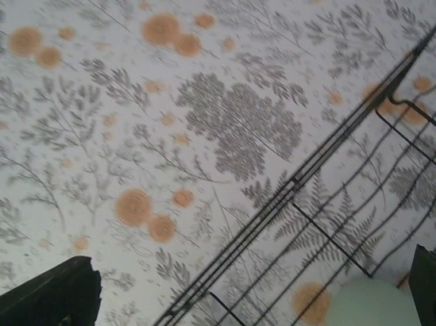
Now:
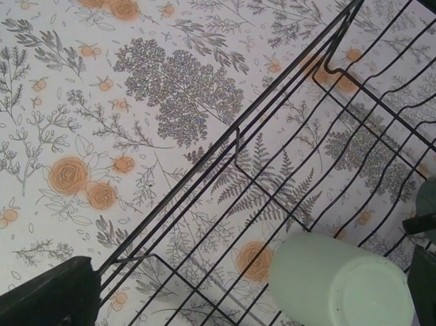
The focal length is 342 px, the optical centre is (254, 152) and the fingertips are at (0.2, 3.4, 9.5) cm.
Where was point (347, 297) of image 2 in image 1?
out of view
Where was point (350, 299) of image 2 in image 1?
out of view
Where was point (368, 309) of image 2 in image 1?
out of view
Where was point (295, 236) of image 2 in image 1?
[355, 281]
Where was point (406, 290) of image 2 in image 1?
out of view
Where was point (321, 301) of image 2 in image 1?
out of view
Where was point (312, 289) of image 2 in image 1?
out of view
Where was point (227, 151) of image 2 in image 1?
[285, 187]
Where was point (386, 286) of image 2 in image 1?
out of view
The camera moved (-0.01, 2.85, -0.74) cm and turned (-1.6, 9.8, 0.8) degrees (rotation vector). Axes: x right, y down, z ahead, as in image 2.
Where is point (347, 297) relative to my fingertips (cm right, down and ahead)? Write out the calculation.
In image 1: out of view, so can't triangulate
Depth ≈ 21.8 cm
Right of the camera = (x − centre x) × depth ÷ focal length = (347 − 254) × 21.8 ÷ 342 = 5.9 cm
Down from the camera = (y − centre y) × depth ÷ focal length = (297 − 152) × 21.8 ÷ 342 = 9.2 cm
Offset = (right, down, depth) − fingertips = (5.9, 9.2, 21.8) − (0.2, 3.4, 9.5) = (5.7, 5.8, 12.3) cm
Between the fingers? no
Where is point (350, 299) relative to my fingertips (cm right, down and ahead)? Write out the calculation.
In image 1: out of view, so can't triangulate
Depth ≈ 21.7 cm
Right of the camera = (x − centre x) × depth ÷ focal length = (350 − 254) × 21.7 ÷ 342 = 6.1 cm
Down from the camera = (y − centre y) × depth ÷ focal length = (299 − 152) × 21.7 ÷ 342 = 9.3 cm
Offset = (right, down, depth) − fingertips = (6.1, 9.3, 21.7) − (0.2, 3.4, 9.5) = (5.9, 5.9, 12.2) cm
Between the fingers? no
